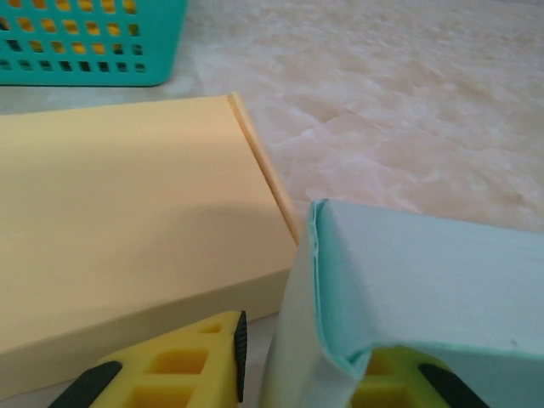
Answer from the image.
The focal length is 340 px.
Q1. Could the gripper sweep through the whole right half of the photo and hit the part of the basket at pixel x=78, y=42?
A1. No.

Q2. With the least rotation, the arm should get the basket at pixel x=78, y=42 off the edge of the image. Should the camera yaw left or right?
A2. Right.

